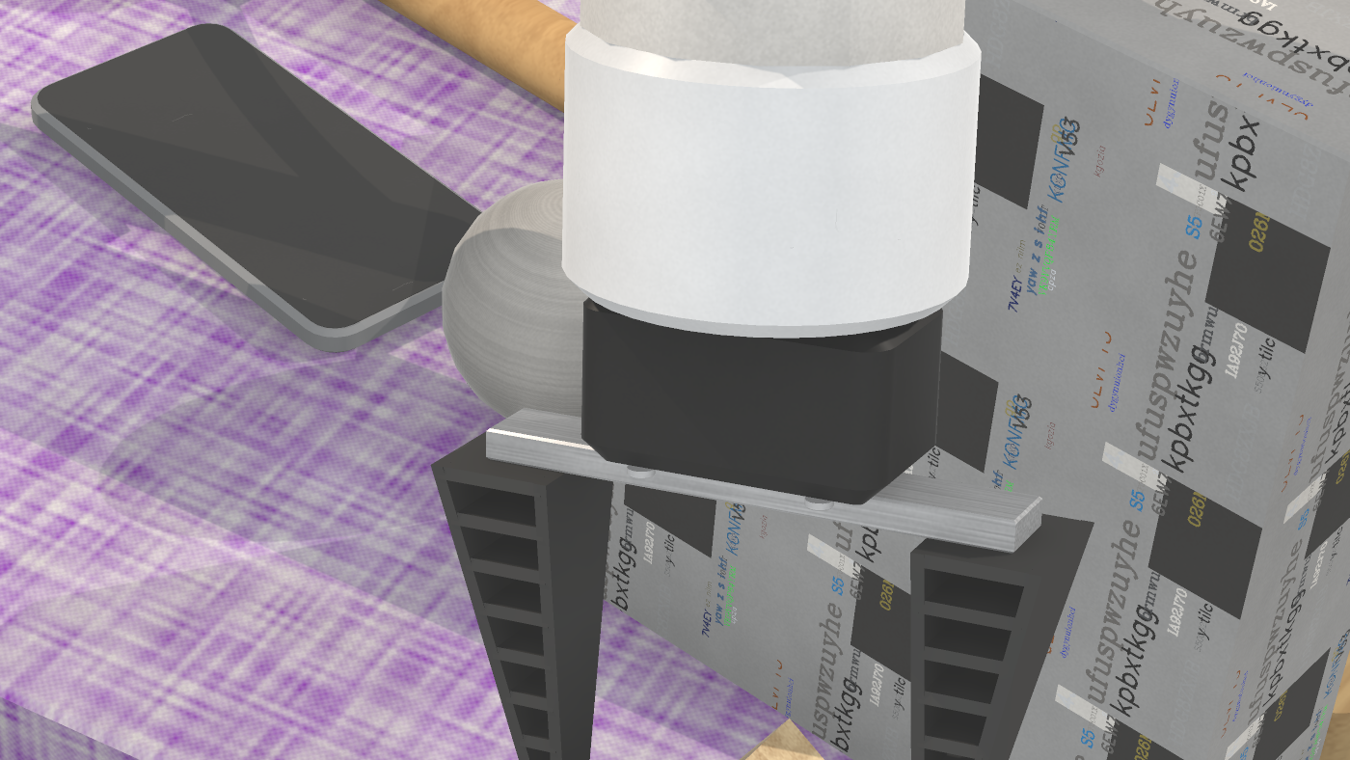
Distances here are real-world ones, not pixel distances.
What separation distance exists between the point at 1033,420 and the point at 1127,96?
0.278 ft

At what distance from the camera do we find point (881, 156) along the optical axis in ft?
1.663

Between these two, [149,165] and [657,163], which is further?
[149,165]

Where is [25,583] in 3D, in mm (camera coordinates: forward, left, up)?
(765, 159, -50)

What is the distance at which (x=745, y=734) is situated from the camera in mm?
740

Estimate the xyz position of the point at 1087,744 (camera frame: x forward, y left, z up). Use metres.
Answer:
(0.677, -0.090, -0.079)

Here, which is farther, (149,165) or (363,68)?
(363,68)

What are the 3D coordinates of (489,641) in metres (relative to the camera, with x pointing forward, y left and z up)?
(0.579, 0.034, -0.049)

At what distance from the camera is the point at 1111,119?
0.589 m

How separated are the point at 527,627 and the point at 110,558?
0.711 feet

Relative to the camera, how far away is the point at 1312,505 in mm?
631

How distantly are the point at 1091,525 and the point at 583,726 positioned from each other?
0.108 m

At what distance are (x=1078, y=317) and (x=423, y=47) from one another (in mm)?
384

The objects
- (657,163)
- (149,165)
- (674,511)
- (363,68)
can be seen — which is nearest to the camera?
(657,163)

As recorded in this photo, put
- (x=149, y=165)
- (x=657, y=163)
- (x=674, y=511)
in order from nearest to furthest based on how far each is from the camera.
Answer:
(x=657, y=163) → (x=674, y=511) → (x=149, y=165)

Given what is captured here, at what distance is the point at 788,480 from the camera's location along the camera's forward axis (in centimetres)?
53.5

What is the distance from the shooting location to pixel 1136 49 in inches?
22.83

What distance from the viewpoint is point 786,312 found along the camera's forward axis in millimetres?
510

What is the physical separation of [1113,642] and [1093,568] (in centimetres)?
1.8

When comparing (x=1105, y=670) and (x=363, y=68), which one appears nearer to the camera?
(x=1105, y=670)

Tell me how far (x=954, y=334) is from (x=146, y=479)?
9.77 inches

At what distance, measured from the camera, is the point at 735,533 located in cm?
72.5

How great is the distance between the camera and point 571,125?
526 mm
